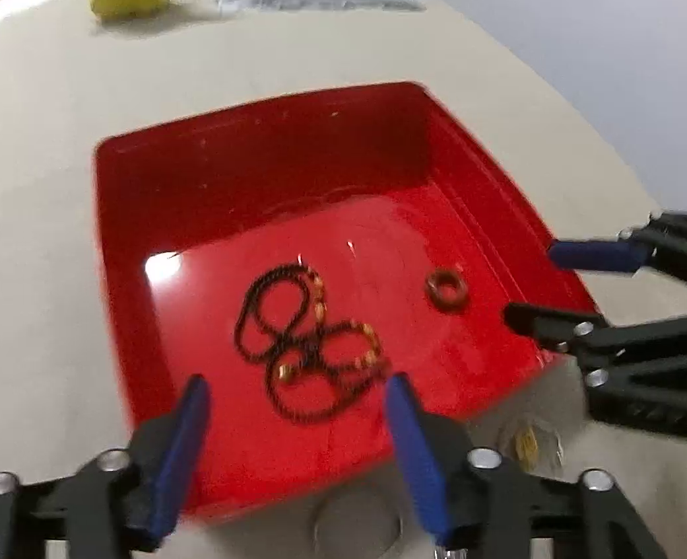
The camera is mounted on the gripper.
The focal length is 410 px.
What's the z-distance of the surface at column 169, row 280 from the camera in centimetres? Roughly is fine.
~25 centimetres
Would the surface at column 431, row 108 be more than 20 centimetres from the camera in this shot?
yes
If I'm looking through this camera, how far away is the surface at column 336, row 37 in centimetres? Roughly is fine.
~47 centimetres
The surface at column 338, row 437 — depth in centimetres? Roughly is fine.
~22 centimetres
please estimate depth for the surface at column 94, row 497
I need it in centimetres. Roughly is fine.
~6 centimetres
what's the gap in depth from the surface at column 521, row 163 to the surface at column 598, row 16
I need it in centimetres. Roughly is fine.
~38 centimetres
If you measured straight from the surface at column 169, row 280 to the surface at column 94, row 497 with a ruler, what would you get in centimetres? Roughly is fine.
~21 centimetres
